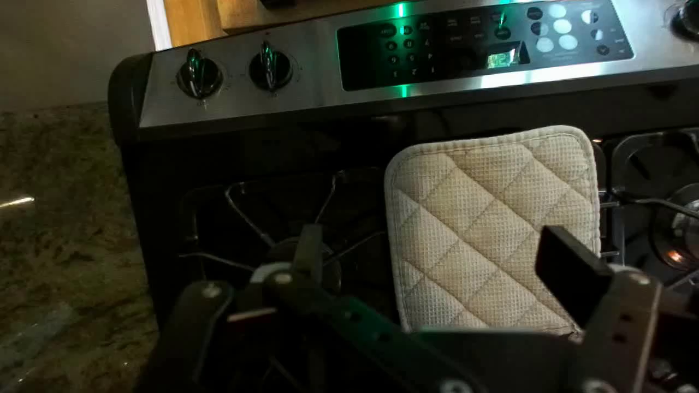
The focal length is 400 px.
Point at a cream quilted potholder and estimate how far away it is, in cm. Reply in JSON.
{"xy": [479, 190], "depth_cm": 37.7}
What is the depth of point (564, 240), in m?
0.140
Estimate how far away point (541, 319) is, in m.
0.398
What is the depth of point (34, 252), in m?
0.448
